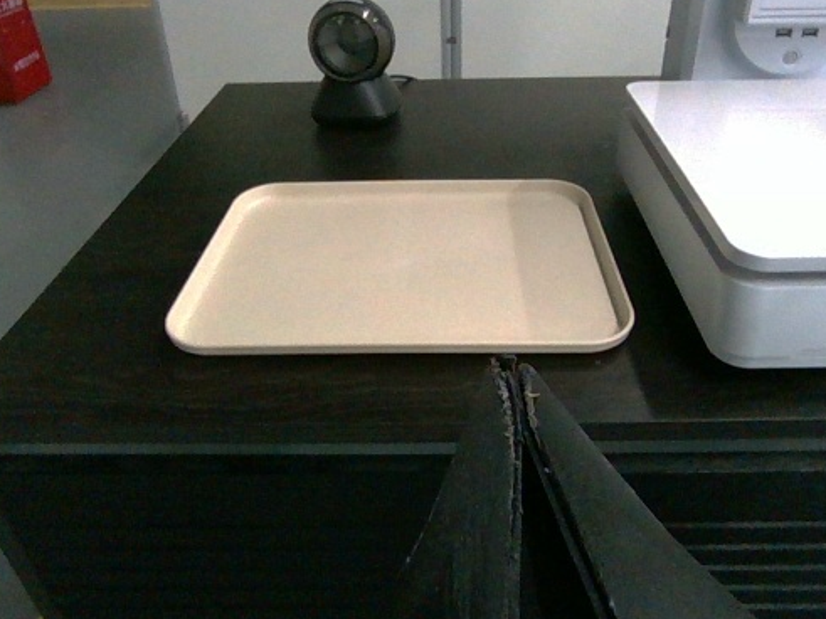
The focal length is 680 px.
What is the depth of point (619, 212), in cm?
56.8
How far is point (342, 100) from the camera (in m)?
0.734
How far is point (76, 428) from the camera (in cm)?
38.5
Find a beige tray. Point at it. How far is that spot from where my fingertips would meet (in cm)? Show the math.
Where the fingertips would meet: pixel (508, 386), depth ≈ 10.0 cm
Beige tray: pixel (411, 264), depth ≈ 51.0 cm
Ahead = object depth − fingertip depth = 51.0 − 10.0 = 41.0 cm
Right of the fingertips ≈ -3.8 cm
Down from the fingertips ≈ 0.1 cm
Distance = √(ahead² + right² + down²) = √(41.0² + (-3.8)² + 0.1²) = 41.2 cm
